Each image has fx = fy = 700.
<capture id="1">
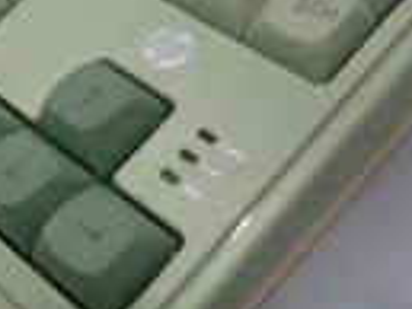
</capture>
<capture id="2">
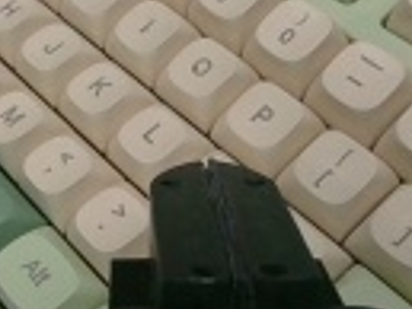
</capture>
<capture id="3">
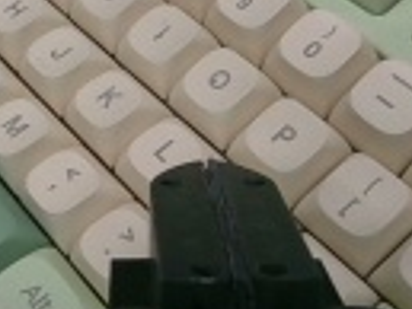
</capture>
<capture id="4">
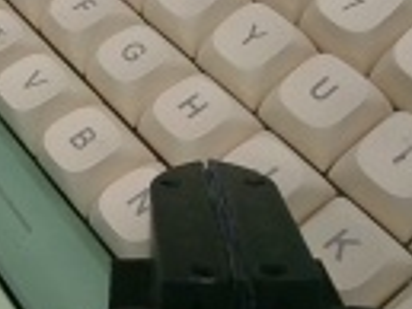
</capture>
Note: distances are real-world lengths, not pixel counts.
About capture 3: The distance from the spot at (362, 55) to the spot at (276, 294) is eight centimetres.
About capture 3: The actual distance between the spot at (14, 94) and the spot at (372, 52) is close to eight centimetres.
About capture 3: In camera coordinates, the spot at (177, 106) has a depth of fifteen centimetres.
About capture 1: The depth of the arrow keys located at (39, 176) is twelve centimetres.
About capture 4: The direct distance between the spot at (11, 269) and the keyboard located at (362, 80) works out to seven centimetres.
